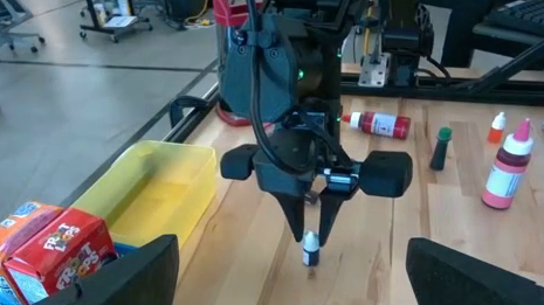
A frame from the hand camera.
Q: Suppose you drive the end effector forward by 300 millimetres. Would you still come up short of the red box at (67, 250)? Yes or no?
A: no
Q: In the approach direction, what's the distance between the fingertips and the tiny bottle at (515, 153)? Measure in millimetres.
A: 281 millimetres
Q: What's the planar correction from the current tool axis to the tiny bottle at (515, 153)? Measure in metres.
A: 0.254 metres right, 0.044 metres down
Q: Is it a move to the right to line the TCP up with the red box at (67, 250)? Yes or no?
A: no
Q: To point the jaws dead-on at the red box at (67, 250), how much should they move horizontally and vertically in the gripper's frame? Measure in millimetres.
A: 166 millimetres left, 97 millimetres down
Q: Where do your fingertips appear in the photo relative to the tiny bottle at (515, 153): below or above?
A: below
